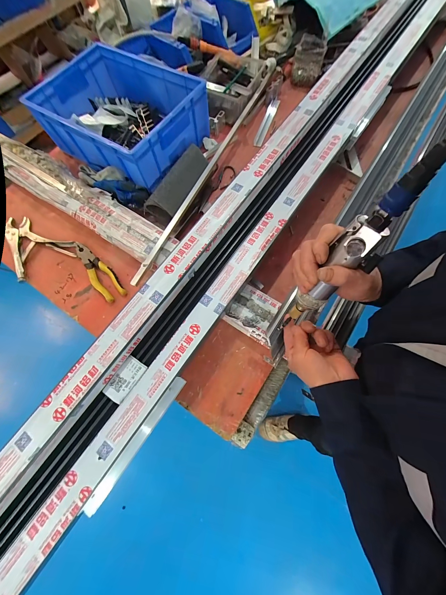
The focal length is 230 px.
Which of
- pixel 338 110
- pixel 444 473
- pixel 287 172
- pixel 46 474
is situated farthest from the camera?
pixel 338 110

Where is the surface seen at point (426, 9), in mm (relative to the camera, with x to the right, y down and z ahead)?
(606, -855, 690)

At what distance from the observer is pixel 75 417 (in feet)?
1.13

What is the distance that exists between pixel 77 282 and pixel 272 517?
1.47 metres

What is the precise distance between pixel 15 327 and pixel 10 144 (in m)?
1.40

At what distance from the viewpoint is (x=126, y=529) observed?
3.993 ft

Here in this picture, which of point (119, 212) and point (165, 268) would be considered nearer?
point (165, 268)

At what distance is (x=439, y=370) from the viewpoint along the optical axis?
0.638ft

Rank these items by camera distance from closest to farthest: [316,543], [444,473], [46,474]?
[444,473] < [46,474] < [316,543]

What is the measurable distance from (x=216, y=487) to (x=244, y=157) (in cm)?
167.2

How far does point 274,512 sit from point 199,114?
174.7 centimetres

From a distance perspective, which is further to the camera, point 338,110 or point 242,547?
point 242,547

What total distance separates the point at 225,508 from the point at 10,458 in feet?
4.61

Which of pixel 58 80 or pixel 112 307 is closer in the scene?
pixel 112 307

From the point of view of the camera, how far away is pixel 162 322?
1.354 ft

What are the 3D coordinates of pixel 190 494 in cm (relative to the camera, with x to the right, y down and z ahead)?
(-19.0, 116.7, 137.5)

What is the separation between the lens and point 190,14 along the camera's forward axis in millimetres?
765

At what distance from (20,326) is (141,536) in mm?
1482

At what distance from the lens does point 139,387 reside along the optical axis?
377 millimetres

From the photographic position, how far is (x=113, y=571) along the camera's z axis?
1.11 m

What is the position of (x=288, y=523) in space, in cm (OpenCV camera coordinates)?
(32.5, 112.5, 115.7)

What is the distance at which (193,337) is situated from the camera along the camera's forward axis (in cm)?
40.3

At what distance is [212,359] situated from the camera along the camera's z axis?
49.9cm
